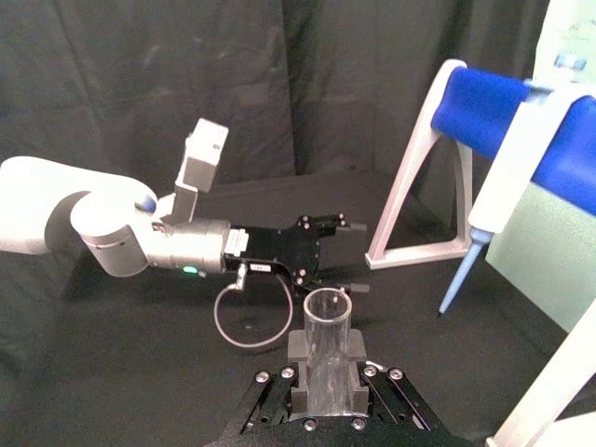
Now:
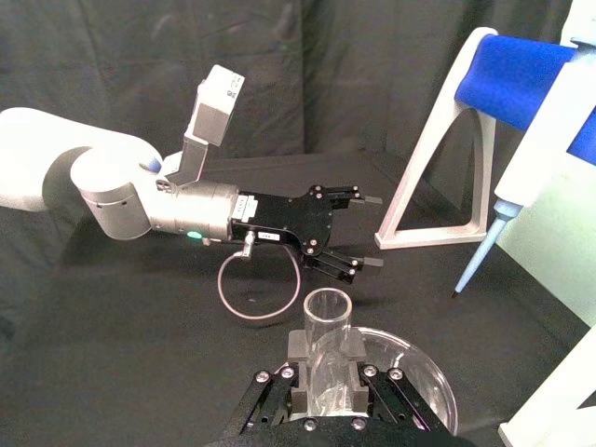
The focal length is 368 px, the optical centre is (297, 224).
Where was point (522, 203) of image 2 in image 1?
[493, 230]
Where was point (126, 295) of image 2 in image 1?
[127, 328]
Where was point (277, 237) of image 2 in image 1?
[269, 269]
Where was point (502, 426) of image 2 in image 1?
[488, 440]
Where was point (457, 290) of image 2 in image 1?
[441, 309]
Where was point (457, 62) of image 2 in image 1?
[432, 92]
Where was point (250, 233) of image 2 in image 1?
[243, 266]
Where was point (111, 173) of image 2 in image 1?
[109, 217]
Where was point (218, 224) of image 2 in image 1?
[212, 259]
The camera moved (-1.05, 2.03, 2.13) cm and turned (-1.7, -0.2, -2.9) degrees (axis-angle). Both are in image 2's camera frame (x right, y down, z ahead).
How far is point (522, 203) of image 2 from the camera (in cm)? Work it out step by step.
Match in image 1: (493, 230)
Lens distortion: small
Without the rotation = (493, 230) rotated by (1.7, 0.2, 2.9) degrees = (494, 229)
Disparity in x = 494 - 522 = -28 px
Pixels from centre = 494 - 297 = 197 px
Depth = (focal length · move right - pixels from centre · move ahead) / disparity = (368 · (-1.05) - 197 · 2.13) / (-28) = (-386.4 - 419.61) / (-28) = -806.01 / (-28) = 28.8 cm
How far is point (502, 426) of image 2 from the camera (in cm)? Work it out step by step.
Match in image 1: (488, 440)
Lens distortion: small
Without the rotation = (488, 440) rotated by (1.7, 0.2, 2.9) degrees = (476, 435)
Disparity in x = 476 - 502 = -26 px
Pixels from centre = 476 - 297 = 179 px
Depth = (focal length · move right - pixels from centre · move ahead) / disparity = (368 · (-1.05) - 179 · 2.13) / (-26) = (-386.4 - 381.27) / (-26) = -767.67 / (-26) = 29.5 cm
